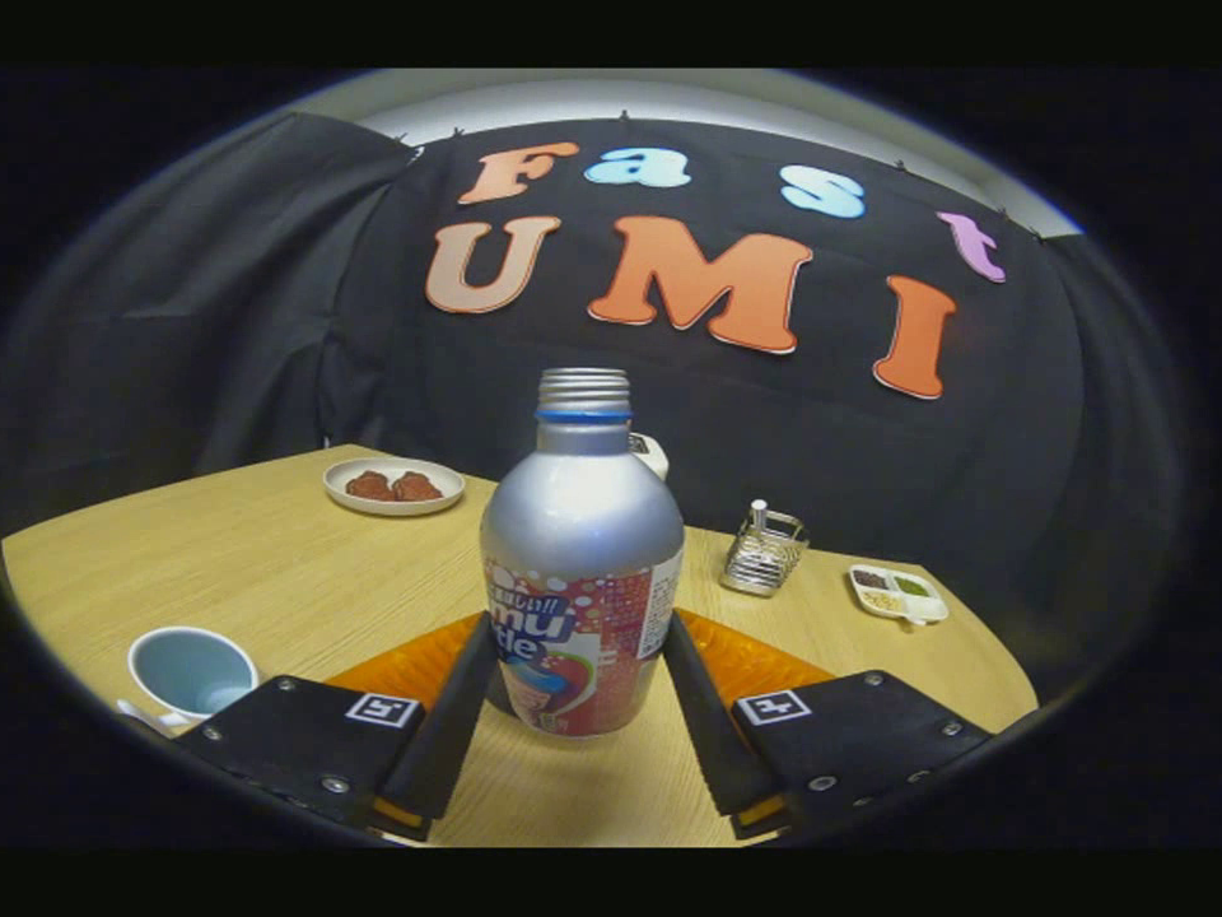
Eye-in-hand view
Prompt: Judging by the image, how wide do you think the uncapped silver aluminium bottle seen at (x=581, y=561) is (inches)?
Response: 2.3 in

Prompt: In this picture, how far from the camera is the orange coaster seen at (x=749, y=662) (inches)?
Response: 3.9 in

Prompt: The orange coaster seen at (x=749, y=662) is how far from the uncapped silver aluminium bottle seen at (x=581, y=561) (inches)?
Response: 2.5 in

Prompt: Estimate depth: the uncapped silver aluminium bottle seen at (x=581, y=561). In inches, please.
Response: 4.2 in

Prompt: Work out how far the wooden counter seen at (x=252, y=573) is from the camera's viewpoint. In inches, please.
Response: 11.3 in

